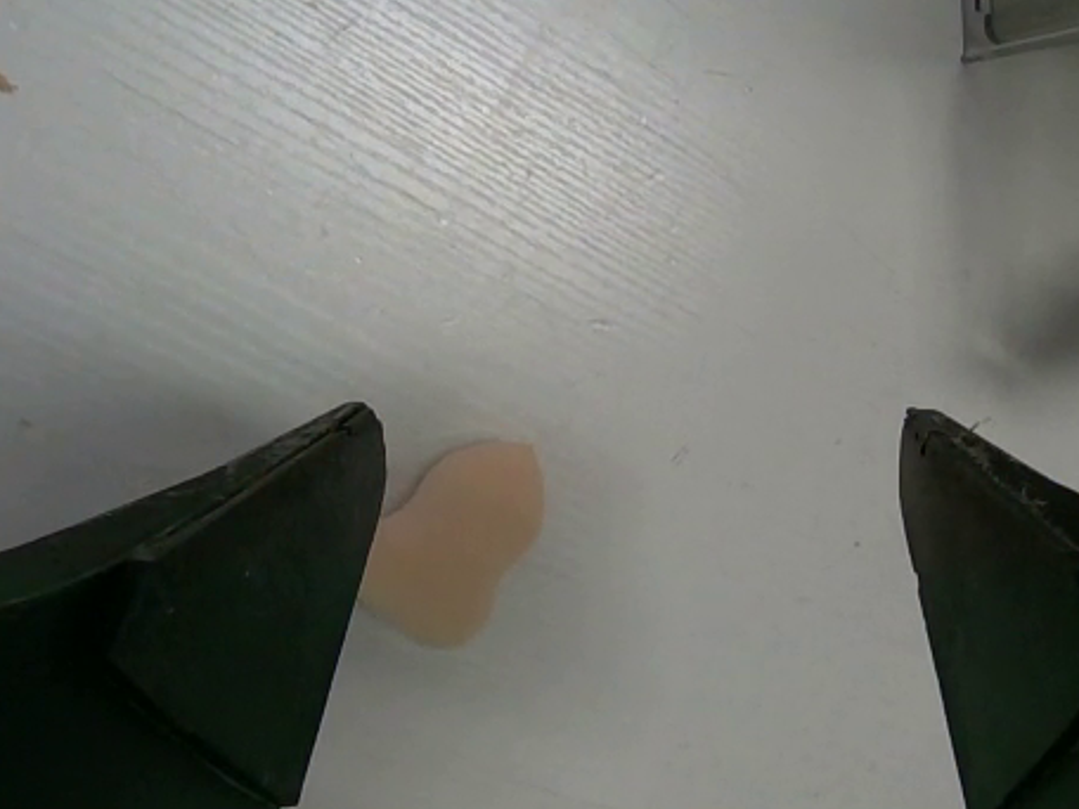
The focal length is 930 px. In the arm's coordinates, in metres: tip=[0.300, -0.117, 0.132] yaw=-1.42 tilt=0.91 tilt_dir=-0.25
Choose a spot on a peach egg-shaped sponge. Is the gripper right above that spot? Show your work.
Peach egg-shaped sponge: at (443, 552)
Going straight down, the gripper lands at: (460, 354)
Offset right in the image: about -0.010 m
Offset up in the image: about -0.048 m
Image right, in the arm's axes = (cos(yaw), sin(yaw)) = (cos(-1.42), sin(-1.42)) = (0.150, -0.989)
Image up, in the arm's axes = (-sin(yaw), cos(yaw)) = (0.989, 0.150)
Move = offset right * image right + offset up * image up = -0.010 * (0.150, -0.989) + (-0.048) * (0.989, 0.150) = (-0.049, 0.003) m
Target = tip + move = (0.300, -0.117) + (-0.049, 0.003) = (0.251, -0.114) m
Distance to move = sqrt((-0.049)^2 + 0.003^2) = 0.049 m
Lined up (within 0.02 m)? 0.049 >= 0.02, so no
